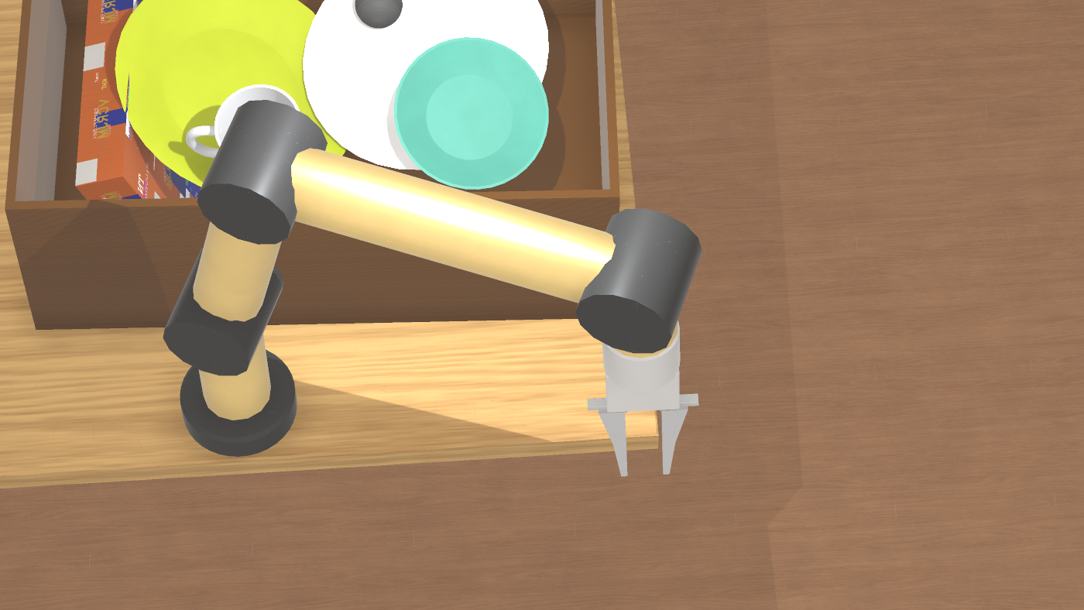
Operator: Compare the surface at 1064,60 with the plate seen at 471,113: which one is closer to the camera? Answer in a sentence.
Robot: In the depth comparison of the surface at 1064,60 and the plate seen at 471,113, the closer one is the plate seen at 471,113.
Operator: How far is the surface at 1064,60 to the plate seen at 471,113? A rough figure will do. Answer in a sentence.
Robot: distance from the surface at 1064,60 to the plate seen at 471,113 is roughly 1.6 metres
Operator: What distance separates the surface at 637,337 from the camera? A rough figure will do. Answer in a sentence.
Robot: Relative to the camera, the surface at 637,337 sits at a depth of 2.8 metres.
